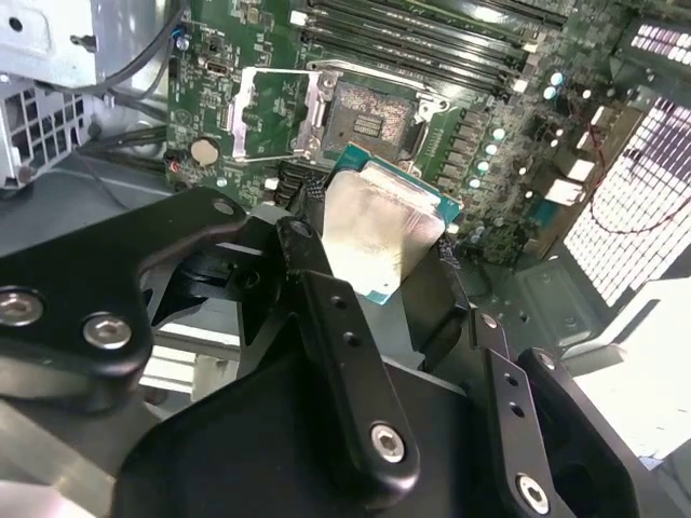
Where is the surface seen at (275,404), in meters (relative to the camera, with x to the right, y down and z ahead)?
(-0.011, 0.023, 0.068)

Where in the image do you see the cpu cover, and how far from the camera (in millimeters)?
(270, 113), 309 millimeters

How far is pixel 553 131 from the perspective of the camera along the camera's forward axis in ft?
0.996

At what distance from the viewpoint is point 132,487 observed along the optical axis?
5.0 cm

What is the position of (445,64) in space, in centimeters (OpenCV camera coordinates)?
(6.8, -12.9, 28.5)

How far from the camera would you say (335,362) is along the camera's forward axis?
0.071 metres

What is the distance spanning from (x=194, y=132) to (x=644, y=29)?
301 mm

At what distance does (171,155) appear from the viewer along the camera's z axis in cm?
31.5

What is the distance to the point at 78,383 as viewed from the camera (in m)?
0.055

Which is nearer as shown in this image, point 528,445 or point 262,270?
point 528,445

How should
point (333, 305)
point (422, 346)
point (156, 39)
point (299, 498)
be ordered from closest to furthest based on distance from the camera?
1. point (299, 498)
2. point (333, 305)
3. point (422, 346)
4. point (156, 39)

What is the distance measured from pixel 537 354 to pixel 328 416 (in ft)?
0.230

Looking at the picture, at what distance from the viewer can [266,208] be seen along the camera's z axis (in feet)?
0.410

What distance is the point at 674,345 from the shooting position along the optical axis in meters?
0.247

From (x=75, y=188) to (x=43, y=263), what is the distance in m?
0.299

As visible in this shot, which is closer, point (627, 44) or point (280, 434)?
point (280, 434)

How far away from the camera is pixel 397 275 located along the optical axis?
157mm

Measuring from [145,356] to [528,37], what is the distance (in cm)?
30.3
